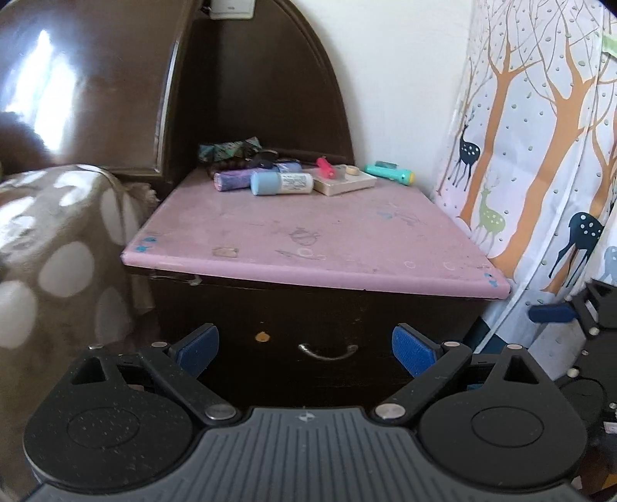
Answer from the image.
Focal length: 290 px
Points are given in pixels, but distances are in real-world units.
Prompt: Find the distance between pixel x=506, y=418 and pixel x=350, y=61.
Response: Around 63cm.

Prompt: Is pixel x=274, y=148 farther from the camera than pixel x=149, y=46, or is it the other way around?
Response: It would be pixel x=274, y=148.

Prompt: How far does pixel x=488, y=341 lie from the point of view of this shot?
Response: It's about 39cm away.

